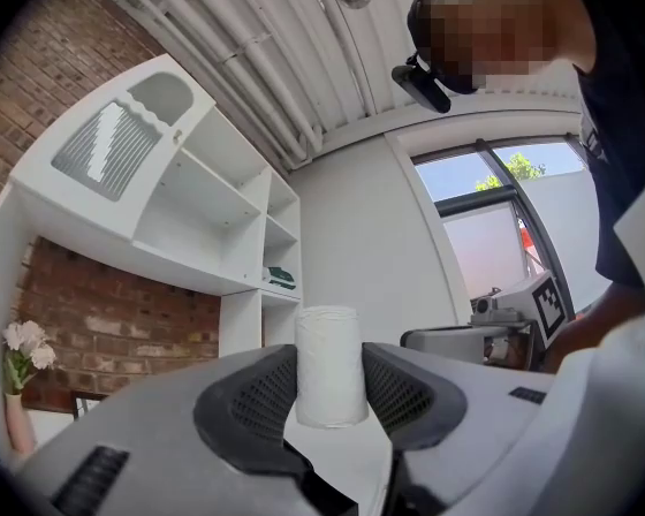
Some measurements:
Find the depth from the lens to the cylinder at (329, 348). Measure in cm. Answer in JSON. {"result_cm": 9.7}
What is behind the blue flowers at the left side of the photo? The flowers are white, with a brick wall behind them.
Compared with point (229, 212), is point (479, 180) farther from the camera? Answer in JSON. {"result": true}
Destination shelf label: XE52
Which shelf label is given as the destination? XE52
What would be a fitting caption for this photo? A gripper holds a white cylindrical object in a room with open shelves and a brick wall.
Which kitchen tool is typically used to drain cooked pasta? A colander
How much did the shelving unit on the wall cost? I can't tell the shelving unit's price from the photo.
